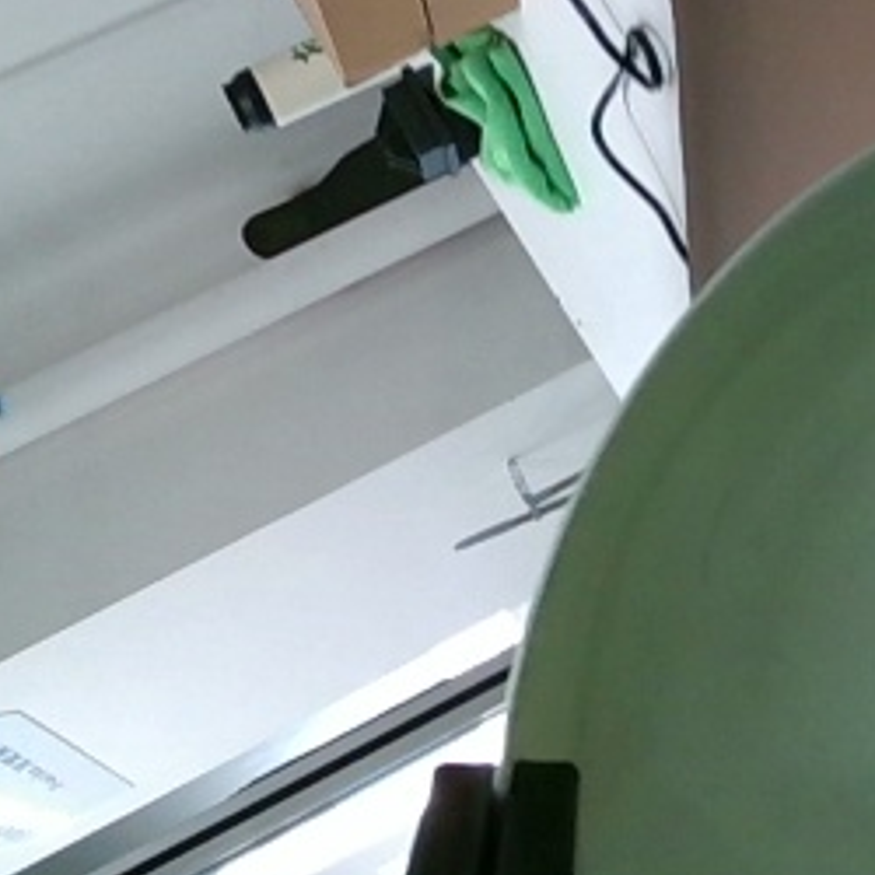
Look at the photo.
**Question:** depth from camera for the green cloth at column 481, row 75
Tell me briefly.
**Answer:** It's about 0.994 m away.

